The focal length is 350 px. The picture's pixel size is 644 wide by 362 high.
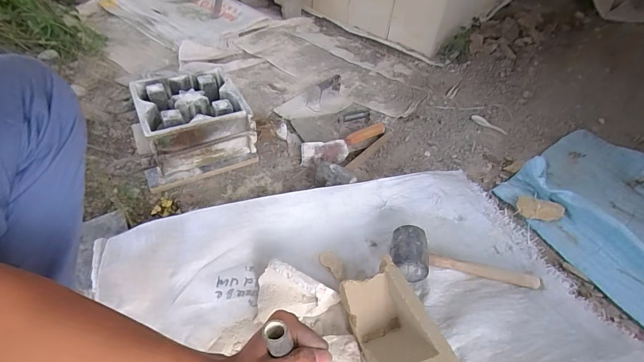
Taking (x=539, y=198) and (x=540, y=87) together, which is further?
(x=540, y=87)

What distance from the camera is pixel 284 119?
0.958 meters

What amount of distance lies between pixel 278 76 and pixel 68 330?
0.995 m

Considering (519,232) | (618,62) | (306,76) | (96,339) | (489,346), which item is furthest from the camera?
(618,62)

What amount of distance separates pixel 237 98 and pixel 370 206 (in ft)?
1.300

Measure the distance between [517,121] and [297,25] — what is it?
36.33 inches

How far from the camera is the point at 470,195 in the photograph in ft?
2.654

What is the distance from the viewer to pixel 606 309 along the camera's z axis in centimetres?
66.2

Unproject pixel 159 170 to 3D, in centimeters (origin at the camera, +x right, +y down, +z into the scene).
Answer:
(-36.6, -2.3, 78.8)

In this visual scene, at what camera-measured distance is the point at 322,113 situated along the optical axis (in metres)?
1.043

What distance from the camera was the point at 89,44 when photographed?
1.143m

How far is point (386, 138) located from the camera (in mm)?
968

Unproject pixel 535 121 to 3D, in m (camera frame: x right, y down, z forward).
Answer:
(0.668, -0.186, 1.095)

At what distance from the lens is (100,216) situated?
27.98 inches

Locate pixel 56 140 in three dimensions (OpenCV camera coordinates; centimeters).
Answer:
(-32.4, -4.9, 42.8)

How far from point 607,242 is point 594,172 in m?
0.250

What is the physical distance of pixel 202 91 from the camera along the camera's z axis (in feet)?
2.726

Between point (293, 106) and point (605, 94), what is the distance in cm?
109.6

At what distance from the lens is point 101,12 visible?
1327 millimetres

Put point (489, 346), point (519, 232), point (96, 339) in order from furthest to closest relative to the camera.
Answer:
point (519, 232) → point (489, 346) → point (96, 339)

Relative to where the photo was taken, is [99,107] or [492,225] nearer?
[492,225]

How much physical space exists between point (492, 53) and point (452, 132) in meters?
0.636

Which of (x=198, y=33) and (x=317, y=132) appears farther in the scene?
(x=198, y=33)
